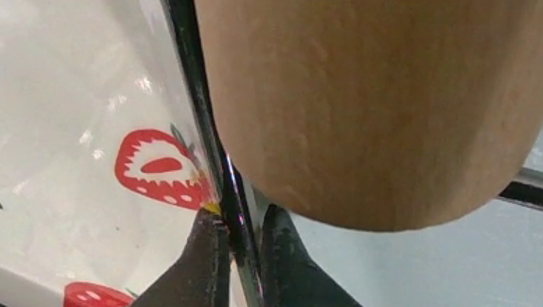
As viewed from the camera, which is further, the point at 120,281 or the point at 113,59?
the point at 120,281

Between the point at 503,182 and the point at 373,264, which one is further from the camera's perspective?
the point at 373,264

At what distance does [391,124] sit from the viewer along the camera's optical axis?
54 mm

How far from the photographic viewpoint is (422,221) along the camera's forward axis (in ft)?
0.216

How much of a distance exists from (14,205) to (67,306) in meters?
0.088

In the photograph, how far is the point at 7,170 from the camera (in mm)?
203

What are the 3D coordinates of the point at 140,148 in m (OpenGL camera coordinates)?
(-0.034, 0.001, -0.153)

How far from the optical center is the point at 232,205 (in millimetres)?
127

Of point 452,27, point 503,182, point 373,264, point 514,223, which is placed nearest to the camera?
point 452,27

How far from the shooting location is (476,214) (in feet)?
0.390

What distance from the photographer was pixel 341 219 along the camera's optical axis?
0.066 m

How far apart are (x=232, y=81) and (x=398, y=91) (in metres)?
0.017

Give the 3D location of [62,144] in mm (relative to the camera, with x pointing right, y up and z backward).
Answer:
(-60, 3, -170)

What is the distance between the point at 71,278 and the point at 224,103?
21.9 centimetres

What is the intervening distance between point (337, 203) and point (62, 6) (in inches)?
3.42

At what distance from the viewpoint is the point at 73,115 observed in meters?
0.156

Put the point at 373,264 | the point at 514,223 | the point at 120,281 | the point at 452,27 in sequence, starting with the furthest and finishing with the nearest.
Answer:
the point at 120,281 > the point at 373,264 > the point at 514,223 > the point at 452,27

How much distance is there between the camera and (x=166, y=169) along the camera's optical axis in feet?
0.509

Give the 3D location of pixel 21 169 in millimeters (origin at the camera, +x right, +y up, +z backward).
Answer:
(-83, -5, -196)

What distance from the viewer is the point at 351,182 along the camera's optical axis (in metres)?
0.061

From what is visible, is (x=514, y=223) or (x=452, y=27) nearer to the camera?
(x=452, y=27)
